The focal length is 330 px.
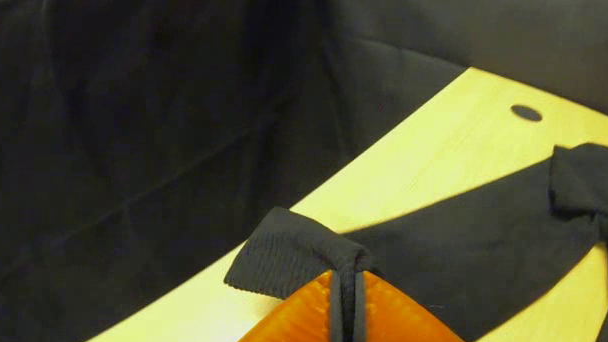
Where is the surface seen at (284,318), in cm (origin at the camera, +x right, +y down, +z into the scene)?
(-0.9, 6.1, 10.4)

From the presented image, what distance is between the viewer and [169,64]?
0.406 meters

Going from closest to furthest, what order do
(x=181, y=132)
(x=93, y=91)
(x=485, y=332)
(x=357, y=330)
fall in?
(x=357, y=330)
(x=485, y=332)
(x=93, y=91)
(x=181, y=132)

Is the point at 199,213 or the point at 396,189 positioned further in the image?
the point at 199,213

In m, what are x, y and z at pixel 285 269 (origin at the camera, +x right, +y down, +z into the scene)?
(-0.011, 0.058, 0.157)

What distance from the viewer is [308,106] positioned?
2.394 feet

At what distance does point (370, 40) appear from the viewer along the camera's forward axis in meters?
0.614

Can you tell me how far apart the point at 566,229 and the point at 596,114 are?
15.77 inches

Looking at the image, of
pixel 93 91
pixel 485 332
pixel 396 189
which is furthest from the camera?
pixel 93 91

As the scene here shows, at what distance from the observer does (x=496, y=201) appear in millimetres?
234

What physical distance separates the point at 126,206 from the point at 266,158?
12.52 inches

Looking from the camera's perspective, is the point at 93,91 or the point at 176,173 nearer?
the point at 93,91

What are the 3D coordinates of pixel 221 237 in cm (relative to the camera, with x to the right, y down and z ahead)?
(-17.2, 15.7, 62.9)

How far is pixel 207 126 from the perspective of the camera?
51.2 cm

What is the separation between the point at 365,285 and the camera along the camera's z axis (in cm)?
12.3

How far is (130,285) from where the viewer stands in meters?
0.470

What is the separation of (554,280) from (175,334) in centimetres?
25.3

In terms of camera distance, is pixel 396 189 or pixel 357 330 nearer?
pixel 357 330

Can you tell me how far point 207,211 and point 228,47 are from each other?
334 millimetres

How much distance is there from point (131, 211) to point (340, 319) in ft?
1.454

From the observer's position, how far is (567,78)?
0.414m

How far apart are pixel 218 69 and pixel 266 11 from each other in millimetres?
158

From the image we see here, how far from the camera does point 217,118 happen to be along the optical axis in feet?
1.714
